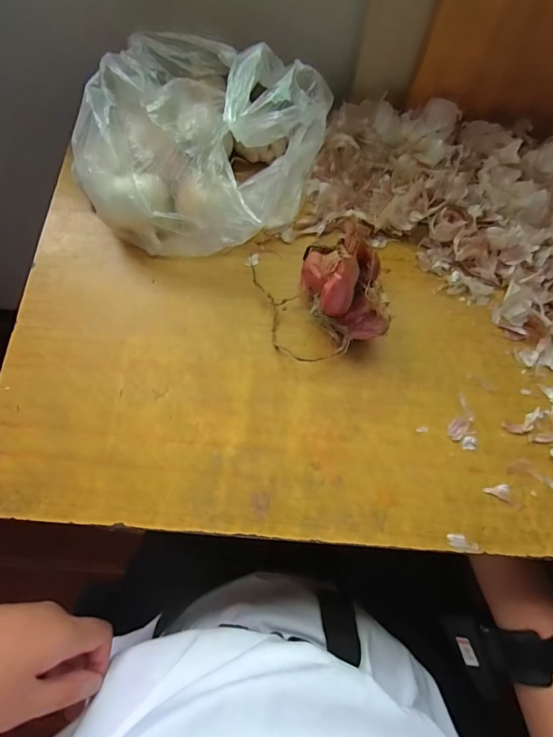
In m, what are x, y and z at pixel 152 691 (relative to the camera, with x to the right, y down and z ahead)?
(-0.092, 0.240, 0.291)

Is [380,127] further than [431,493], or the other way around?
[380,127]

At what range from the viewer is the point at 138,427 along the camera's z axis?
29.5 cm

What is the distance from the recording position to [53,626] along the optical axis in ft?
0.953

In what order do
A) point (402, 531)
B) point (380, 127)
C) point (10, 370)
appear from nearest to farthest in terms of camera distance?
1. point (402, 531)
2. point (10, 370)
3. point (380, 127)

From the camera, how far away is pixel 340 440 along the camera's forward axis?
0.293 m

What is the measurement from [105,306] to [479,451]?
31.5 centimetres

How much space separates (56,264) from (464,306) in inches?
13.64

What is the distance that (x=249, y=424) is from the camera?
0.296m

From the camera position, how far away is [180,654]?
31.1 centimetres

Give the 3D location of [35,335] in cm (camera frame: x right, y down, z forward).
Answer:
(-19.4, -2.7, 31.6)

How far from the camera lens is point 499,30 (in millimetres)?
303

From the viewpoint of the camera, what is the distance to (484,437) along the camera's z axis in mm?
293

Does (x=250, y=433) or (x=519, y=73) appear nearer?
(x=250, y=433)

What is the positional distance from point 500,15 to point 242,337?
12.26 inches

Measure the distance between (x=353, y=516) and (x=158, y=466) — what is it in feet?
0.476

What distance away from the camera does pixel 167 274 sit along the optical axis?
13.21 inches

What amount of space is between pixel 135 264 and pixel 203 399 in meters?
0.135

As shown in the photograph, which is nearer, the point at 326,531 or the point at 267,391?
the point at 326,531

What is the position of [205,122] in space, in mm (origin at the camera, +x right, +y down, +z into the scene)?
(-54, -188, 298)

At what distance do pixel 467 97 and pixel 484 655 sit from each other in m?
0.493

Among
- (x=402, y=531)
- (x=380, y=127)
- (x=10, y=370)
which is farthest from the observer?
(x=380, y=127)

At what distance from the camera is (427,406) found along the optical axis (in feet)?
0.985
